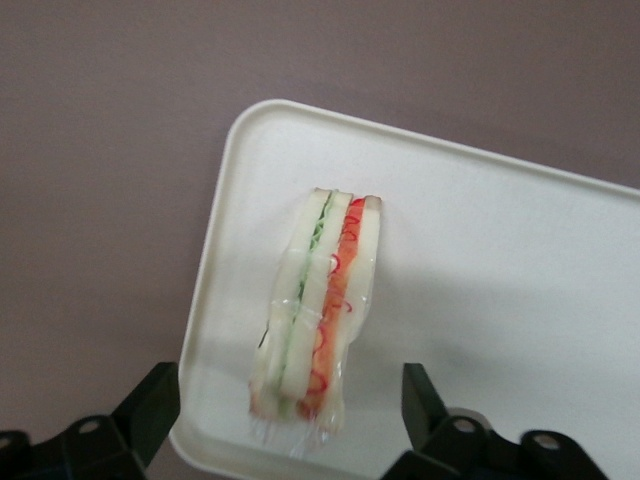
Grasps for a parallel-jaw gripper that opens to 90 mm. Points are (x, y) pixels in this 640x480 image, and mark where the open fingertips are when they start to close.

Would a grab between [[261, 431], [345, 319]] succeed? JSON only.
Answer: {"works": false, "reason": "slips"}

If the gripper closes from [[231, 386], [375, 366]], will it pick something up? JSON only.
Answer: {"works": true}

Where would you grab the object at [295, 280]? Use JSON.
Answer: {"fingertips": [[253, 281], [385, 318]]}

